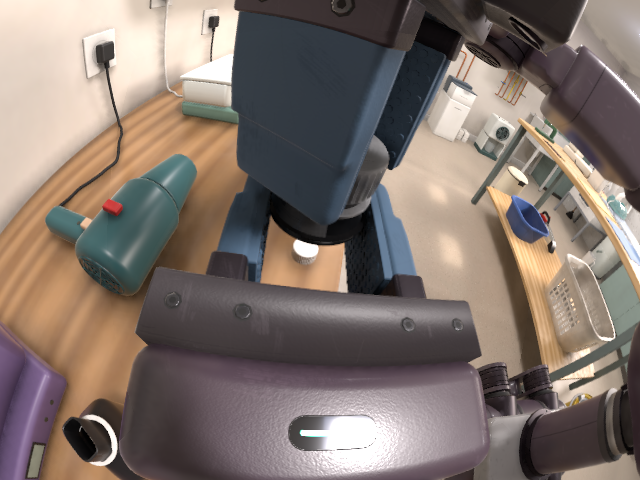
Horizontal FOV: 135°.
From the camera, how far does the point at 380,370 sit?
0.060m

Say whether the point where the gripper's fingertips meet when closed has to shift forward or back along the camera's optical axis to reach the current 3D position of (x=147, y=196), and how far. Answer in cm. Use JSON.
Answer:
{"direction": "forward", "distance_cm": 10.3}

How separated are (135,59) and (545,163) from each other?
469.3cm

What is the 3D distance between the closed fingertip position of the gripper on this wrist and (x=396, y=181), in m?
1.994

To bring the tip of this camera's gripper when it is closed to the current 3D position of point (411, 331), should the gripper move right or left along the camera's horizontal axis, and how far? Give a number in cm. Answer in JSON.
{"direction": "right", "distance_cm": 2.8}

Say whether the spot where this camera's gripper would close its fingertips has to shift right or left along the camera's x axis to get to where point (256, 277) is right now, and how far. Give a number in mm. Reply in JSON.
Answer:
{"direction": "left", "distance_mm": 18}

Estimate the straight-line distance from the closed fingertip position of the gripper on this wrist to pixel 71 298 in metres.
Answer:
0.306

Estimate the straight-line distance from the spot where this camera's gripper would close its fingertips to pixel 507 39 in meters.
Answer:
0.312

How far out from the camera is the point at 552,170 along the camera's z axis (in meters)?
2.693

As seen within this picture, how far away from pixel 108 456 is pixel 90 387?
144mm

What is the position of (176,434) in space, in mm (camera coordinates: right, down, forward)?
(-29, 39, 39)

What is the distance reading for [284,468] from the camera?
40 millimetres

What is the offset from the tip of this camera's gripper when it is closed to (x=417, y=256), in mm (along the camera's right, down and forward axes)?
(575, 115, 1388)

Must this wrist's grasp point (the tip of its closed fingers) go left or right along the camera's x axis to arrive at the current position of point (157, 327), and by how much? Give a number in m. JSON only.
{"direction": "left", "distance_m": 0.035}

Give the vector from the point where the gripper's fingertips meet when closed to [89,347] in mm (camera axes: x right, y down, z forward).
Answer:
(-233, 128, 60)

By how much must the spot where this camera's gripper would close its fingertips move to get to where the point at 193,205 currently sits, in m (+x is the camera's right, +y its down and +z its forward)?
(-0.171, -0.029, 0.213)

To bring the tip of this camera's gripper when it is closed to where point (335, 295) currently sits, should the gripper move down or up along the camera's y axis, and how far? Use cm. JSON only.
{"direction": "down", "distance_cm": 3.3}

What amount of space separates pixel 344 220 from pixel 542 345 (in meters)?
1.580

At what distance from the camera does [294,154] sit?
0.214 ft

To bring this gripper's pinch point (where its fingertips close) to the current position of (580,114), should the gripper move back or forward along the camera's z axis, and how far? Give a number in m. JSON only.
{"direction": "forward", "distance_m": 0.053}
